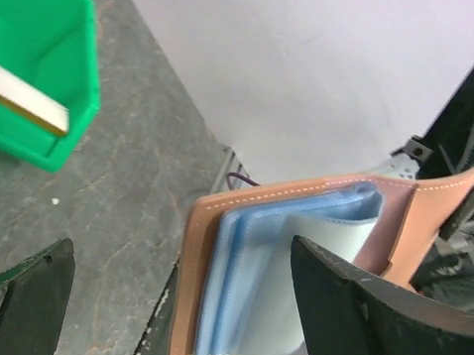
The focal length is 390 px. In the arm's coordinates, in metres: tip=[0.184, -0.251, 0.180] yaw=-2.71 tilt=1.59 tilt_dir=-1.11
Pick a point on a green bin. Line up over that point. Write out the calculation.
Green bin: at (16, 11)
Spot straight below the gripper: (181, 247)
Offset right in the picture ~ -0.074 m
Offset up in the picture ~ 0.297 m
Picture right, in the arm's axes = (cos(yaw), sin(yaw)) = (cos(-2.71), sin(-2.71)) = (-0.908, -0.418)
Picture up, in the arm's axes = (-sin(yaw), cos(yaw)) = (0.418, -0.908)
Move = offset right * picture right + offset up * picture up = -0.074 * (-0.908, -0.418) + 0.297 * (0.418, -0.908) = (0.191, -0.239) m
Goal = tip + move = (0.184, -0.251) + (0.191, -0.239) = (0.375, -0.490) m
Length of the move = sqrt(0.191**2 + (-0.239)**2) = 0.306 m
Lined up to begin with (within 0.02 m)? 0.306 >= 0.02, so no
